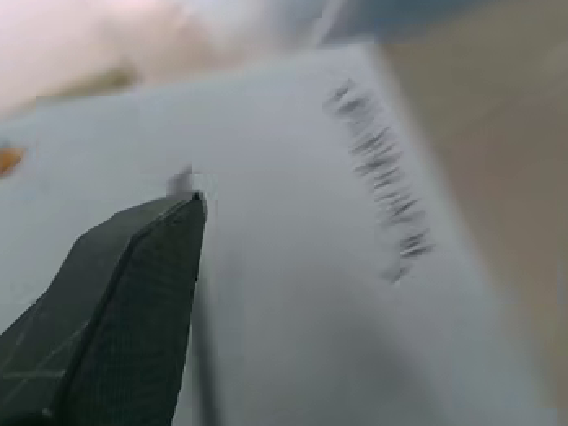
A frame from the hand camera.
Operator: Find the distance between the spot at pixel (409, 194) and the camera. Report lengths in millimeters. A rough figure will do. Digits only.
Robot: 144
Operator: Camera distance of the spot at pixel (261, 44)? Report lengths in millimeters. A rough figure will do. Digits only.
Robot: 360
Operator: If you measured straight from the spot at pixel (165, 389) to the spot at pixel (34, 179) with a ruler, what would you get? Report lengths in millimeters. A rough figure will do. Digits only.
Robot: 80
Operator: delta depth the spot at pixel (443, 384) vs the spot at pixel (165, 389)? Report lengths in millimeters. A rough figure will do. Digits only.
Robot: 26
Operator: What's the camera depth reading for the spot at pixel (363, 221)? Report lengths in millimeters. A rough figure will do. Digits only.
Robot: 139
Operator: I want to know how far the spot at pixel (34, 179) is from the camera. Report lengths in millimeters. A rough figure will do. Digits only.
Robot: 150
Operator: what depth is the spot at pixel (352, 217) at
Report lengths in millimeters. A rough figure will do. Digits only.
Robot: 140
